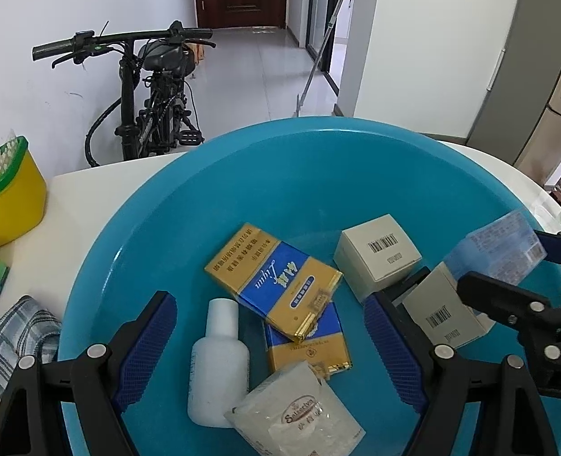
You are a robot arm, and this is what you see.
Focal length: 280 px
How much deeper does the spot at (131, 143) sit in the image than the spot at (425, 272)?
Around 45 centimeters
